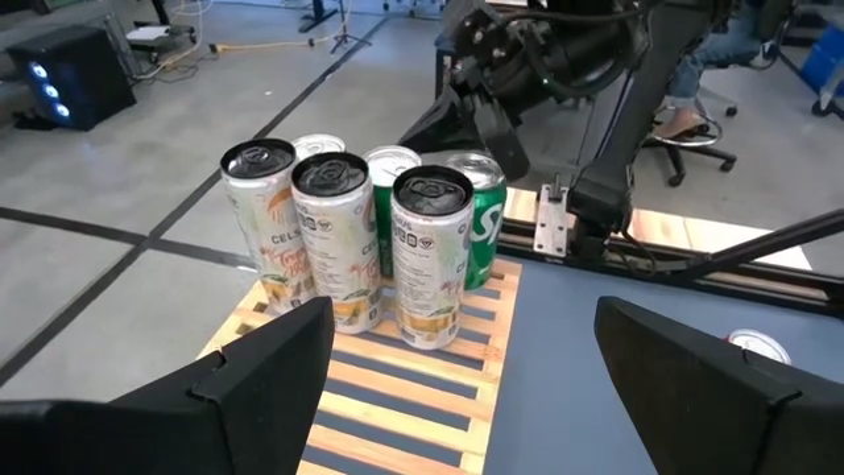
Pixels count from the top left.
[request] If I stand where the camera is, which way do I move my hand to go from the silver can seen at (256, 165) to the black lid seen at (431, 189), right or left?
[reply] right
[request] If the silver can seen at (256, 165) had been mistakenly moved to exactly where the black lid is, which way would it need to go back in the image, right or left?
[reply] left
